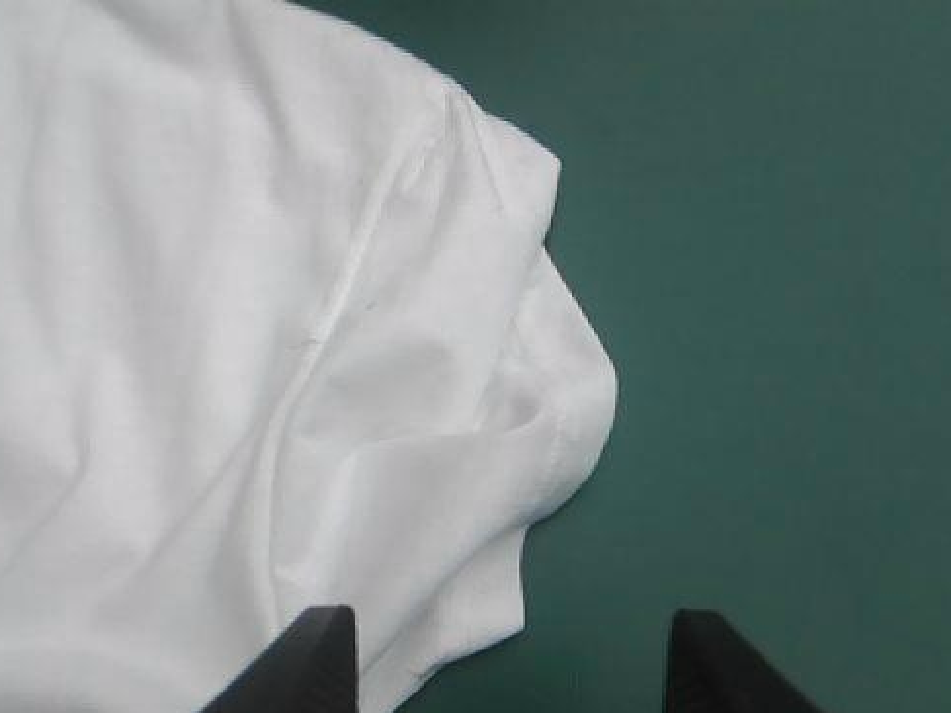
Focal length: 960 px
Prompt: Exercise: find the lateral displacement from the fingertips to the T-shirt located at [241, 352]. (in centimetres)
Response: left: 8.1 centimetres

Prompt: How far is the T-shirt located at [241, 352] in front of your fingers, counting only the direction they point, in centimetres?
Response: 18.1 centimetres

